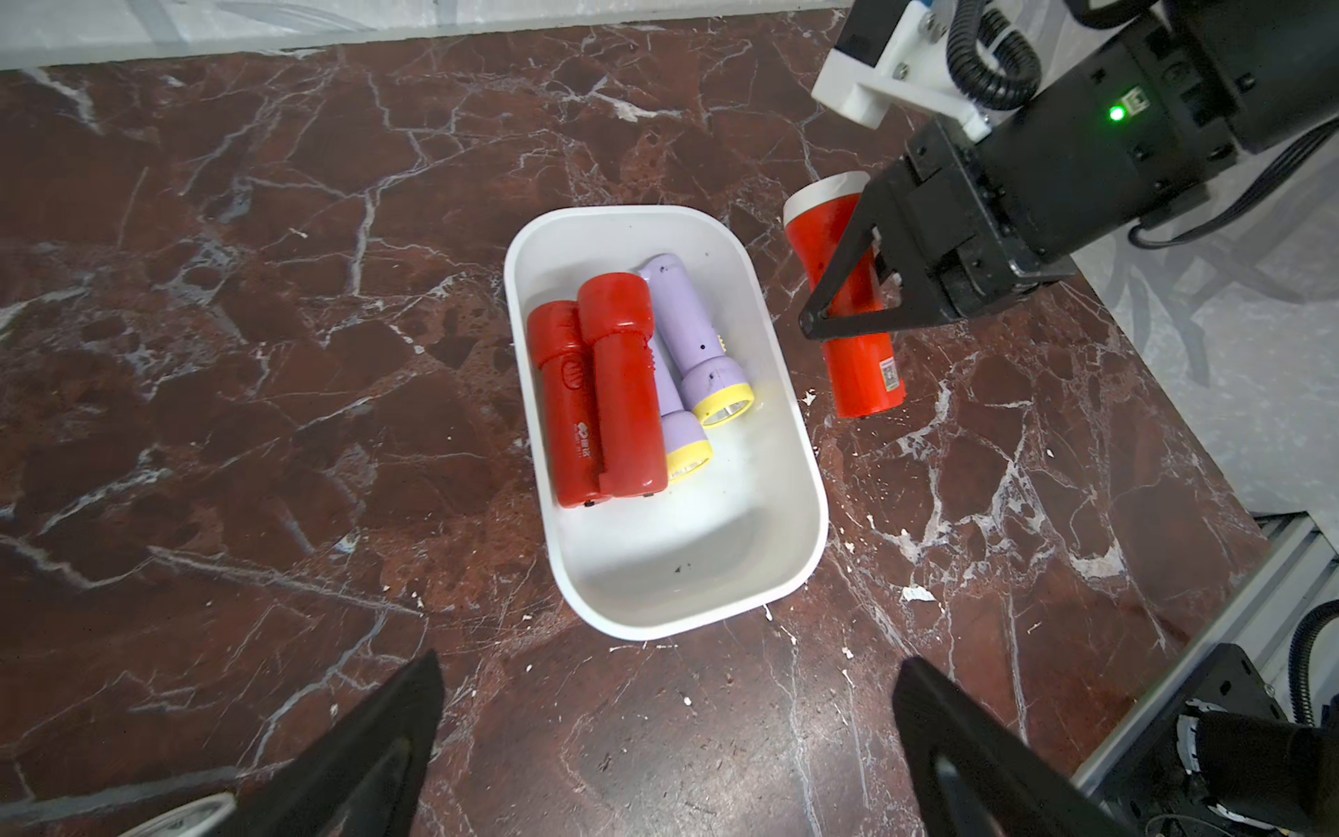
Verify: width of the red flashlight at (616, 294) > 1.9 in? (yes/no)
no

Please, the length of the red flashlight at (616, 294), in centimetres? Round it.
Best guess, 12 cm.

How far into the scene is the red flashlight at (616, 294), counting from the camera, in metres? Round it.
The camera is 0.28 m from the red flashlight at (616, 294).

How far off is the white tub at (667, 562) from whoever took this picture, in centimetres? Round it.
31 cm from the camera.

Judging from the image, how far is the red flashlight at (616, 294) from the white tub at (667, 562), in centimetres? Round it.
Roughly 16 cm in a straight line.

